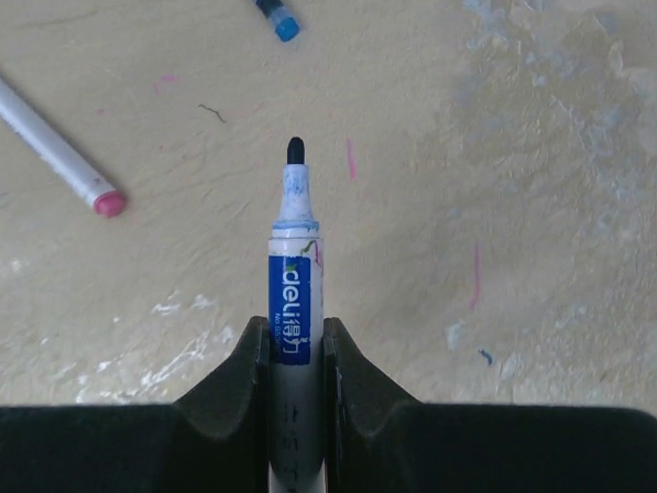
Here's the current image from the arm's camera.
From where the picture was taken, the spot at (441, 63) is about 0.205 metres away.
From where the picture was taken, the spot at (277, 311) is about 0.116 metres away.
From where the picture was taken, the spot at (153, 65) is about 0.207 metres away.
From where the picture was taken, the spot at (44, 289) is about 0.208 metres away.
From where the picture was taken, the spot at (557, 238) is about 0.204 metres away.
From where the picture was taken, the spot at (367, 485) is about 0.052 metres away.
